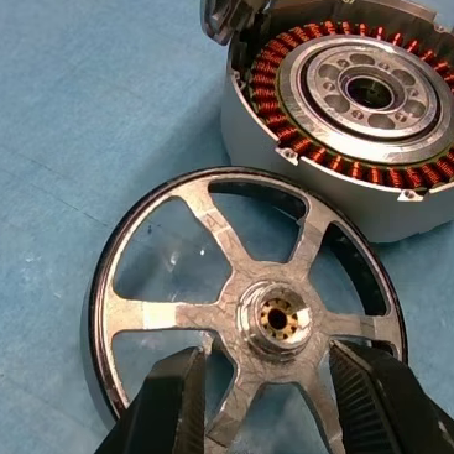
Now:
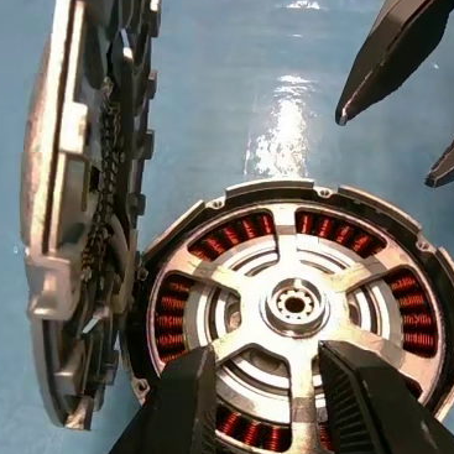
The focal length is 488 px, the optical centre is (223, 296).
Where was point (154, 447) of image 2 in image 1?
on the gripper
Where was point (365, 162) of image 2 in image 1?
out of view
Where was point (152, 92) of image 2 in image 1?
out of view
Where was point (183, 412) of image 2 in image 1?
on the gripper
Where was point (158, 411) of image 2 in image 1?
on the gripper
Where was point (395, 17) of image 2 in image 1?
out of view
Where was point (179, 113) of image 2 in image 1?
out of view
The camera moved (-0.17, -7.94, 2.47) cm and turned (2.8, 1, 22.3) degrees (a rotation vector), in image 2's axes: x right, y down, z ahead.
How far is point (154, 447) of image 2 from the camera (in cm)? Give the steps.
In image 1: it moves with the camera, so can't triangulate
Depth by eye ≈ 6.9 cm
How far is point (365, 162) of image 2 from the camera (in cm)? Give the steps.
In image 1: out of view, so can't triangulate
Depth by eye ≈ 20.4 cm
